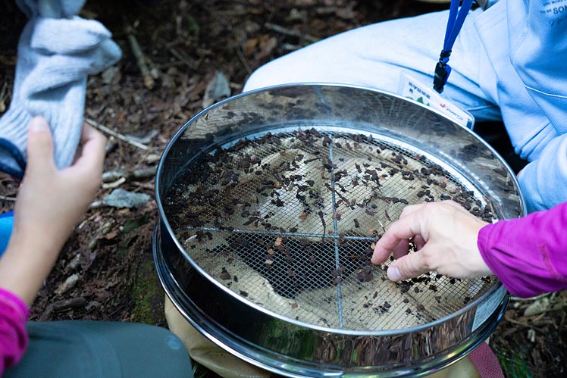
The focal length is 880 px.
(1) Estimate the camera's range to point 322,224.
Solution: 90.6 cm.
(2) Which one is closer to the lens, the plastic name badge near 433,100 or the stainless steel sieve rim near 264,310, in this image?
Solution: The stainless steel sieve rim is closer to the camera.
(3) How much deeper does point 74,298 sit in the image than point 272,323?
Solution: Estimated 25.2 cm.
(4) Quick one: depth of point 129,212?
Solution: 113.9 cm, roughly.
